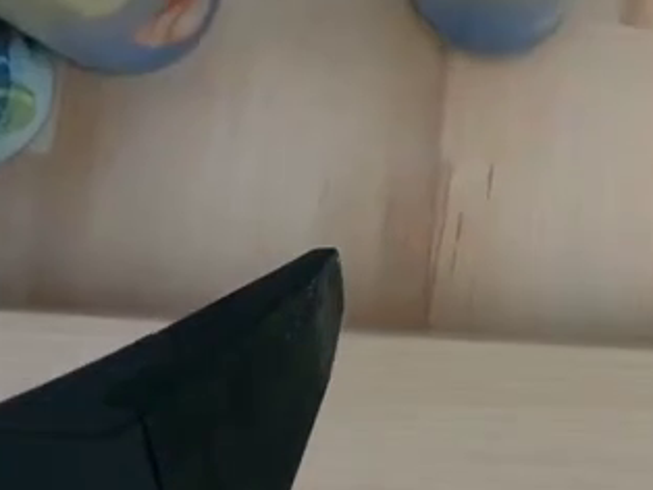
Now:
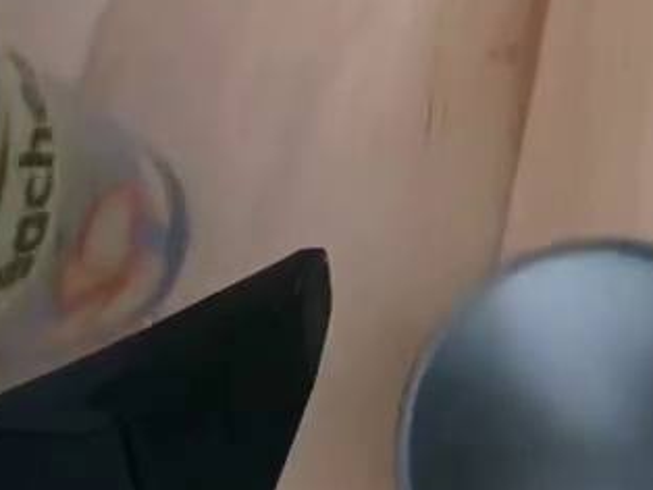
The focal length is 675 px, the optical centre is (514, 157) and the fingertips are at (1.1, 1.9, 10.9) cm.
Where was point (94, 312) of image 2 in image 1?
[172, 20]
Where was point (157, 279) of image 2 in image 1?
[204, 13]
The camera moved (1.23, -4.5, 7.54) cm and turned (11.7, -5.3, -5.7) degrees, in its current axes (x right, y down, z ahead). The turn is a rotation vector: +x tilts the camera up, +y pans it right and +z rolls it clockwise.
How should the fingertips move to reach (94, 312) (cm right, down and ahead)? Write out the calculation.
Same point in image 1: (172, 20)
Lens distortion: small
Without the rotation = (172, 20) rotated by (-11.7, 5.3, 5.7) degrees = (262, 134)
Shift in y = 134 - 312 = -178 px
Pixels from centre = 134 - 157 = -23 px
Depth = (focal length × move down - pixels from centre × move ahead) / shift = (675 × (-4.5) - (-23) × 7.54) / (-178) = (-3037.5 - (-173.42)) / (-178) = -2864.08 / (-178) = 16.1 cm
Right of the camera = (x - centre x) × depth / focal length = (94 - 514) × 16.1 / 675 = -10.0 cm
Down from the camera = (y - centre y) × depth / focal length = (312 - 157) × 16.1 / 675 = 3.7 cm
From the fingertips = (right, down, depth) - fingertips = (-10.0, 3.7, 16.1) - (1.1, 1.9, 10.9) = (-11.1, 1.8, 5.2) cm
Between the fingers? no
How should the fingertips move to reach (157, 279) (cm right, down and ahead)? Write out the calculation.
Same point in image 1: (204, 13)
Lens distortion: small
Without the rotation = (204, 13) rotated by (-11.7, 5.3, 5.7) degrees = (292, 130)
Shift in y = 130 - 279 = -149 px
Pixels from centre = 130 - 157 = -27 px
Depth = (focal length × move down - pixels from centre × move ahead) / shift = (675 × (-4.5) - (-27) × 7.54) / (-149) = (-3037.5 - (-203.58)) / (-149) = -2833.92 / (-149) = 19.0 cm
Right of the camera = (x - centre x) × depth / focal length = (157 - 514) × 19.0 / 675 = -10.0 cm
Down from the camera = (y - centre y) × depth / focal length = (279 - 157) × 19.0 / 675 = 3.4 cm
From the fingertips = (right, down, depth) - fingertips = (-10.0, 3.4, 19.0) - (1.1, 1.9, 10.9) = (-11.1, 1.5, 8.1) cm
Between the fingers? no
